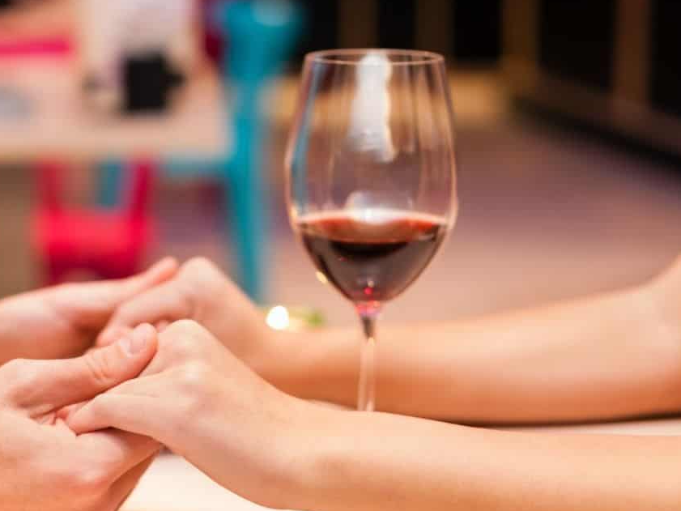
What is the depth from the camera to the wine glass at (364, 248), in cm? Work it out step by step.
Opposite edges: (353, 50), (371, 410)
True size across the view ≈ 23.1 cm
Size in pixels = √((371 - 353)² + (410 - 50)²) = 360 px
Focal length ≈ 1420 px
Distance from the camera = focal length × true size / size in pixels = 1420 × 23.1 / 360 = 91.1 cm
